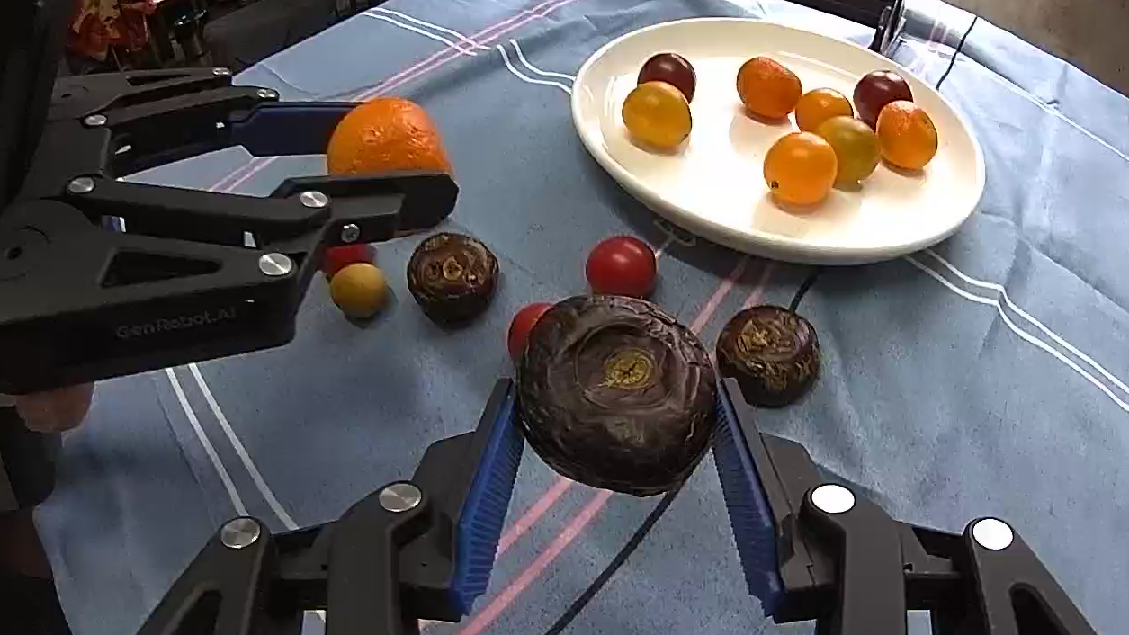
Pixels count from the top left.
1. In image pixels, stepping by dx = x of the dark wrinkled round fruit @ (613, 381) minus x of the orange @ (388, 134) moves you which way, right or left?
right
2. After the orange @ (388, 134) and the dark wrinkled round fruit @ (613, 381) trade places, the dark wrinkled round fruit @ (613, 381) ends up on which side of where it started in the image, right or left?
left
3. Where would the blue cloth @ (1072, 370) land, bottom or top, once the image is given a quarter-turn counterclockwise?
top
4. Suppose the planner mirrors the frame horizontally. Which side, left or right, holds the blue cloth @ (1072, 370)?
left
